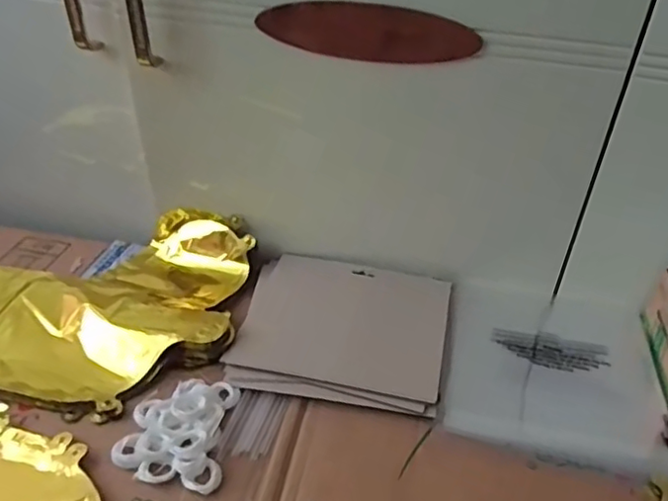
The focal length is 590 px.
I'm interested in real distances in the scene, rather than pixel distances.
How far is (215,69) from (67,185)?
0.47 meters

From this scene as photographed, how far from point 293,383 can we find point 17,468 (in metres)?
0.22

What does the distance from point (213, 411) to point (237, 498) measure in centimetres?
7.4

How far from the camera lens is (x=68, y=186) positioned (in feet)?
3.19

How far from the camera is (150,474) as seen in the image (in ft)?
1.58

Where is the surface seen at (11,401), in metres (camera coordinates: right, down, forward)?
(-0.272, 0.128, 0.534)

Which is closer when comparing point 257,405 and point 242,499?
point 242,499

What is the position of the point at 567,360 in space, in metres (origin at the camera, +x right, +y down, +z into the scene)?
(0.238, 0.112, 0.583)

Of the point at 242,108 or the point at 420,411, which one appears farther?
the point at 242,108

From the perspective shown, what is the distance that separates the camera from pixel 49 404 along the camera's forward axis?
53.3 cm

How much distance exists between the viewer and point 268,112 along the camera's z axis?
2.165 feet

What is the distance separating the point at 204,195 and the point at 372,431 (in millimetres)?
329

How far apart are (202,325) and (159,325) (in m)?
0.04

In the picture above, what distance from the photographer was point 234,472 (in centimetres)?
48.6

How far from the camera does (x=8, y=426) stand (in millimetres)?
515

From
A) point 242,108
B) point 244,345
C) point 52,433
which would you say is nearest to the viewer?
point 52,433

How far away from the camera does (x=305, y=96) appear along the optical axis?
0.66m

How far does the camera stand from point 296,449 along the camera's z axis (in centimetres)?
50.4

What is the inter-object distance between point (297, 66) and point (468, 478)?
443 mm

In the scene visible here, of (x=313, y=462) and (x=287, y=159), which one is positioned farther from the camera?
(x=287, y=159)

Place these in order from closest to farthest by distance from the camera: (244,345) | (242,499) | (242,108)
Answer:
(242,499)
(244,345)
(242,108)

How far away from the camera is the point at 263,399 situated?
1.771 ft

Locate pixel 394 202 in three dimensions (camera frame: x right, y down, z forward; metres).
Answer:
(0.074, -0.059, 0.707)
